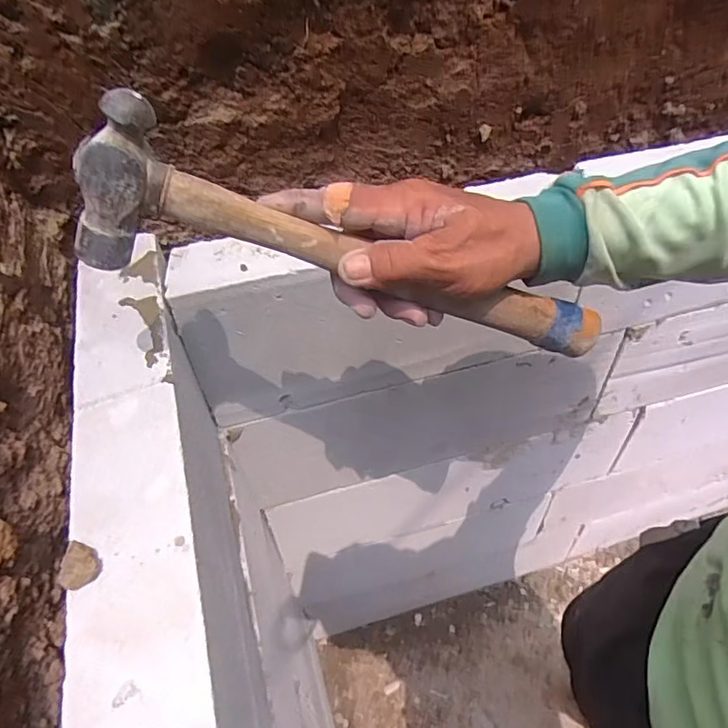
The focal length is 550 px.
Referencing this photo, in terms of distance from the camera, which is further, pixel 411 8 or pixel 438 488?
pixel 438 488

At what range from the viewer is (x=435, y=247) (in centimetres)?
31.5

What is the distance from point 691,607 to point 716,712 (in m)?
0.064

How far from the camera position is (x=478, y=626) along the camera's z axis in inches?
47.05

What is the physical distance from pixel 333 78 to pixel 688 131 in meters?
0.427

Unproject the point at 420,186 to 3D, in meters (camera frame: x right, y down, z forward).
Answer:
(0.033, -0.103, 0.318)

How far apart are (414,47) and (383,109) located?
61 mm

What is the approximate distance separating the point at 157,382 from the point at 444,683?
1.008 metres

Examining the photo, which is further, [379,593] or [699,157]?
[379,593]

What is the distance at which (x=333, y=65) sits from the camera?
0.503 m

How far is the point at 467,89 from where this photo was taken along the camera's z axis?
1.789 ft

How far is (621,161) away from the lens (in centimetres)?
58.6

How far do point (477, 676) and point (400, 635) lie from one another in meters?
0.175

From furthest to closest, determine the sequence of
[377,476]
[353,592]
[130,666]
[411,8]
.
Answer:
1. [353,592]
2. [377,476]
3. [411,8]
4. [130,666]

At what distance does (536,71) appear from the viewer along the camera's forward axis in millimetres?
551

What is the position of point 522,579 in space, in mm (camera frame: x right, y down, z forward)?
(355, 482, 1236)

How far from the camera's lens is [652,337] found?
28.33 inches

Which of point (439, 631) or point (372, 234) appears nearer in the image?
point (372, 234)

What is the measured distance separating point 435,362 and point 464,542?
51.8cm

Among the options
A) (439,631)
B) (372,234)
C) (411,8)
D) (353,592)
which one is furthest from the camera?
(439,631)

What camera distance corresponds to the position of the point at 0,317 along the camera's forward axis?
16.26 inches

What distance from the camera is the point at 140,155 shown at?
11.56 inches

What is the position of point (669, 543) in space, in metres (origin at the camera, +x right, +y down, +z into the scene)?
(0.280, 0.165, 0.507)
